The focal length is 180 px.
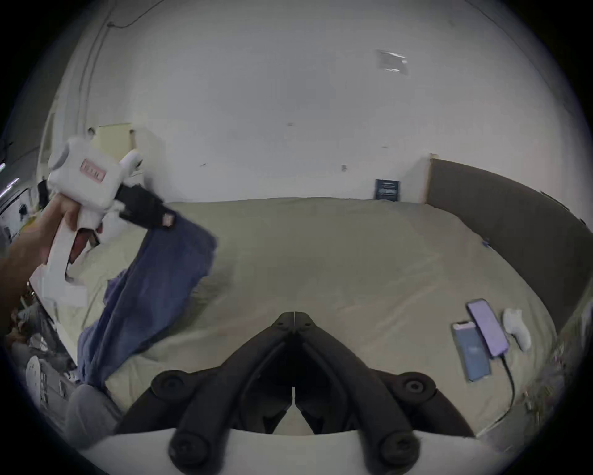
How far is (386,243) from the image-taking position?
0.525 meters

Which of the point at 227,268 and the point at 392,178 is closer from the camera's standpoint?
the point at 227,268

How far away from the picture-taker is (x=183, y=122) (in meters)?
0.944

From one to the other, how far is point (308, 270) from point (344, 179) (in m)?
0.822

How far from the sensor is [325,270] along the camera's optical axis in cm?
43.6

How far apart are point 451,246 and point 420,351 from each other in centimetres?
42.4

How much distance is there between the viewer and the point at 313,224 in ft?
2.225

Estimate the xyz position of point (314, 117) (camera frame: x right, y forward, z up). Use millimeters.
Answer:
(111, 900, 726)

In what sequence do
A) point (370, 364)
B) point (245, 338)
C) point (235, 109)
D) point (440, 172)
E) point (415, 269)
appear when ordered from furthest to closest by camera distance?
point (235, 109), point (440, 172), point (415, 269), point (245, 338), point (370, 364)

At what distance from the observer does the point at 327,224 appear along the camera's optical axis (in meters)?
0.673

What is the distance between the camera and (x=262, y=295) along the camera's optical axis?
1.196 ft

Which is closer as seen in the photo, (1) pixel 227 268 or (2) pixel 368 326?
(2) pixel 368 326

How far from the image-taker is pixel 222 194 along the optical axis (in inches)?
46.74

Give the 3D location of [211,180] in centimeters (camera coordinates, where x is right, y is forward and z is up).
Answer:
(-62.2, 114.5, 41.7)

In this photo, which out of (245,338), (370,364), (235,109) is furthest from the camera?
(235,109)

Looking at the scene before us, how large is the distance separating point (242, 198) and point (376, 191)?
92.2 cm

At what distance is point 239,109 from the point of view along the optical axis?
902 millimetres

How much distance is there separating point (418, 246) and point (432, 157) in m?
0.815

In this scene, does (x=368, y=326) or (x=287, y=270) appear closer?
(x=368, y=326)

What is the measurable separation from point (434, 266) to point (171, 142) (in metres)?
1.721

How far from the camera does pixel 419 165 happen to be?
0.936 m

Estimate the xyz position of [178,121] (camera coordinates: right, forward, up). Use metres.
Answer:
(-0.892, 0.938, 0.879)

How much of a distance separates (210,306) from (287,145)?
99.3cm
